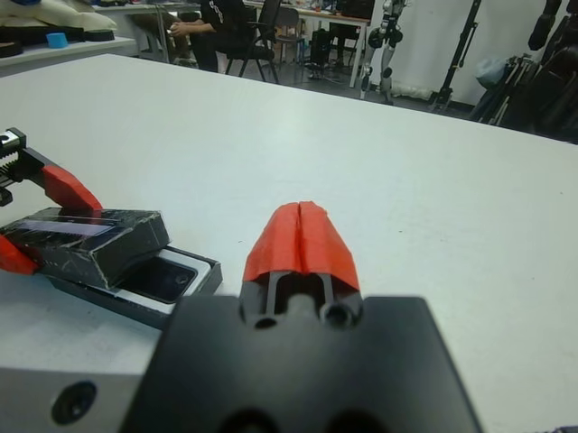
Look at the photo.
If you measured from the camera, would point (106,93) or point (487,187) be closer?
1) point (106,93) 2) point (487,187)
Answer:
2
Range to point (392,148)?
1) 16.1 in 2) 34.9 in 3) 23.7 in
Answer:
1
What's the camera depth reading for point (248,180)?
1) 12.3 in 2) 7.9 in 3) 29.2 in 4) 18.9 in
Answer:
1
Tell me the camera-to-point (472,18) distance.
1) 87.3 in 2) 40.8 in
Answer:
1
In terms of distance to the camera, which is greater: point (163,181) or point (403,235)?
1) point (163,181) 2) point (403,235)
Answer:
1
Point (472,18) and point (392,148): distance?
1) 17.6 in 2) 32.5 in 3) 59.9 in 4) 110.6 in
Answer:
4
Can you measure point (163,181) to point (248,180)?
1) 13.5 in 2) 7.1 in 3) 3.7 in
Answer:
3
